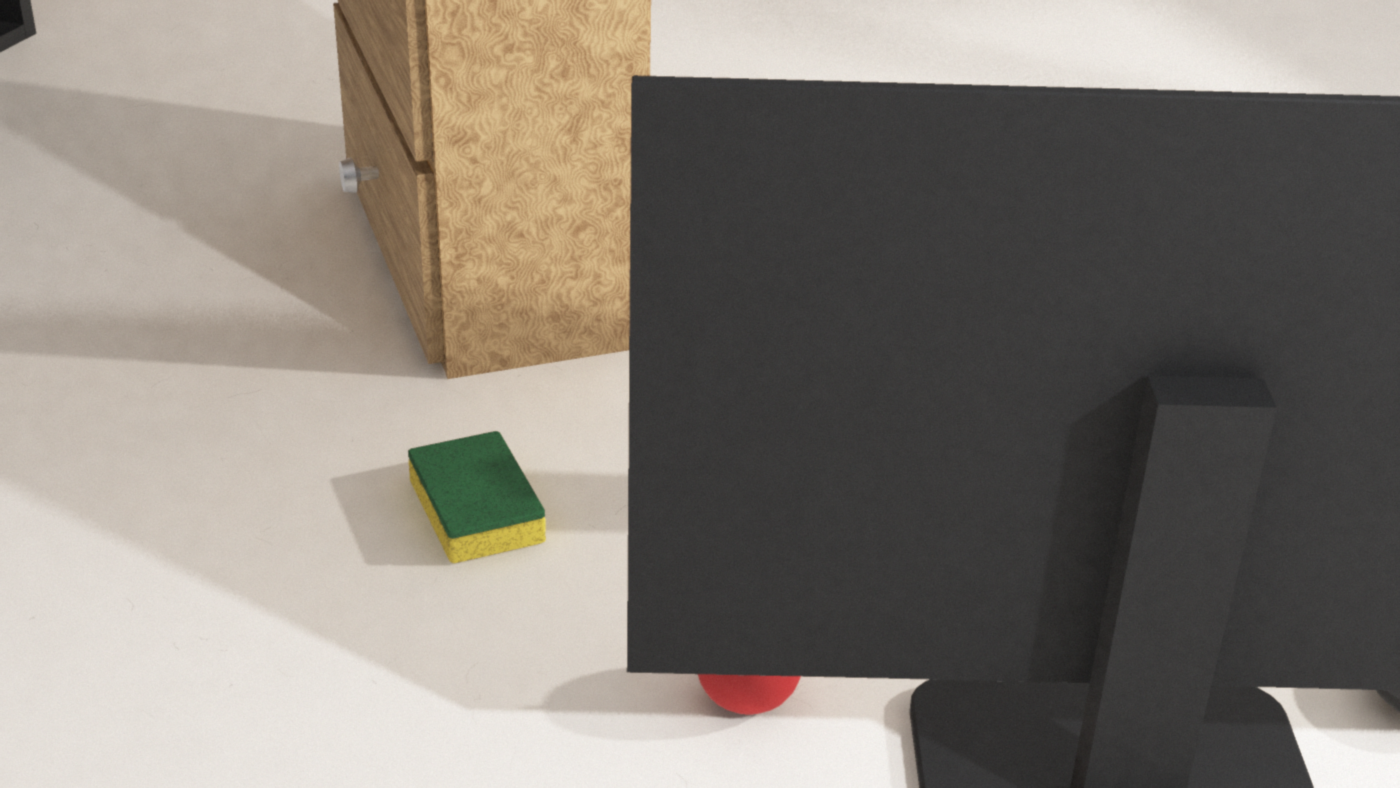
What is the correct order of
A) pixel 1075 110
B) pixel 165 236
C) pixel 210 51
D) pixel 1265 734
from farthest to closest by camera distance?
pixel 210 51
pixel 165 236
pixel 1265 734
pixel 1075 110

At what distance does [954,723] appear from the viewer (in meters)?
1.072

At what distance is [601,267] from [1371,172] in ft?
2.157

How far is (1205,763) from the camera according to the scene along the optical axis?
105.0cm

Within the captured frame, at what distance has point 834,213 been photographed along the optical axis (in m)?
0.839

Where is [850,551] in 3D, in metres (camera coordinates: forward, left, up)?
(0.945, -0.076, -0.080)

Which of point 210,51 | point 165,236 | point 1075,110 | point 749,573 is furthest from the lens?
point 210,51

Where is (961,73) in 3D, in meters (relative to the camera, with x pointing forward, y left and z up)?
(1.873, -0.262, 0.321)

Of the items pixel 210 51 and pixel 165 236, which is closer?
pixel 165 236

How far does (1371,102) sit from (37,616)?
0.816 m

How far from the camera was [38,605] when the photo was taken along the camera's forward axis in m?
1.152

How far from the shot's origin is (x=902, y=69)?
187.8 cm

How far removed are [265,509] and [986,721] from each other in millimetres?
495

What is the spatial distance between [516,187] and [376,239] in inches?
10.28

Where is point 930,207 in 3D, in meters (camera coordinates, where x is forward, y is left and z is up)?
(0.837, -0.103, 0.084)

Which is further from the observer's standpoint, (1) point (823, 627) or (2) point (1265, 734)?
(2) point (1265, 734)

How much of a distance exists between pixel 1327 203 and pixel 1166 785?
33.7cm

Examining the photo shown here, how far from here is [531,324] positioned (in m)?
1.377

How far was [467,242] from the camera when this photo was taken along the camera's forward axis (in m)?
1.322

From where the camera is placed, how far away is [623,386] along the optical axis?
1.376 metres

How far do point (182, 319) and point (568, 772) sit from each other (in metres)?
0.577

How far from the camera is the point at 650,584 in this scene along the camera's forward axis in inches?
37.67

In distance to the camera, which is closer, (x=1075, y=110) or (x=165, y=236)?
(x=1075, y=110)
